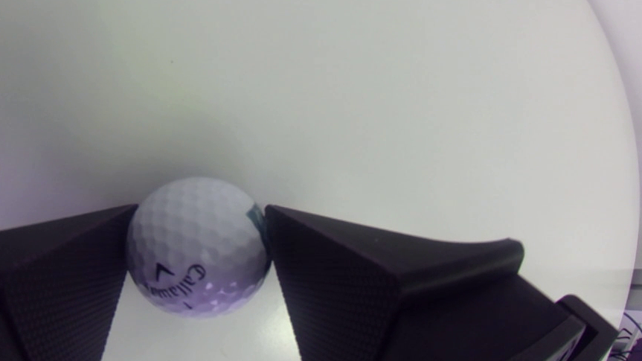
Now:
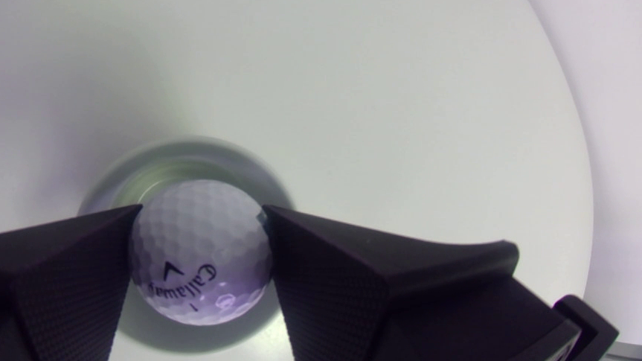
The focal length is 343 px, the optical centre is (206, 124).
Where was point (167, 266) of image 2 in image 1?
moved
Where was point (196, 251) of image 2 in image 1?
moved
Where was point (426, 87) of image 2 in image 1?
out of view
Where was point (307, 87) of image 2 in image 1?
out of view
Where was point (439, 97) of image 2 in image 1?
out of view
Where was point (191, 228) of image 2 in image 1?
moved
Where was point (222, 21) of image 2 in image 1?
out of view
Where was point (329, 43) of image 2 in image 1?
out of view
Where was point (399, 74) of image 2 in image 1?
out of view
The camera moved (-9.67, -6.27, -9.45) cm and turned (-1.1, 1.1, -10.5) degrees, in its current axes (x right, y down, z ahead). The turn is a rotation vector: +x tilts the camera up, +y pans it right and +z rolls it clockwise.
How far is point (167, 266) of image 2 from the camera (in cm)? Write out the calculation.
Same point in image 1: it moved, so can't triangulate
Estimated depth ~ 10.3 cm
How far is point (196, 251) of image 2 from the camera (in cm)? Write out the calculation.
Same point in image 1: it moved, so can't triangulate
Estimated depth ~ 10.2 cm
